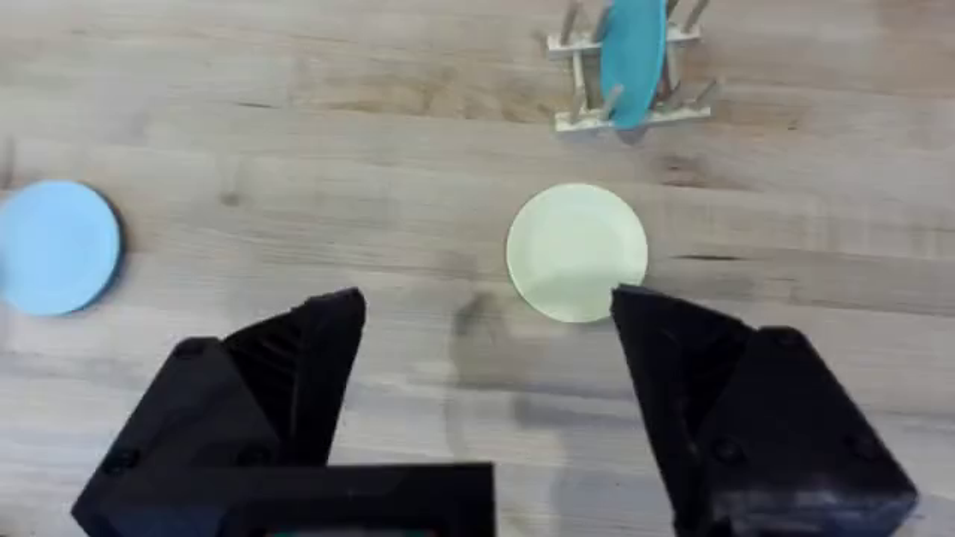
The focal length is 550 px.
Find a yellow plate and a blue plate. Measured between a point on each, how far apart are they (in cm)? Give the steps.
Yellow plate: at (576, 251), depth ≈ 44.7 cm
Blue plate: at (57, 246), depth ≈ 46.3 cm
Gap in the image plane ≈ 43.9 cm
Depth gap = 46.3 - 44.7 = 1.6 cm
Distance = √(gap in the image plane² + depth gap²) = √(43.9² + 1.6²) = 43.9 cm
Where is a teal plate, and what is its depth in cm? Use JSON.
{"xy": [633, 57], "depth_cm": 39.3}
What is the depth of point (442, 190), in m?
0.462
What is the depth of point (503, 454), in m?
0.442
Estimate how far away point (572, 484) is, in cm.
43.8
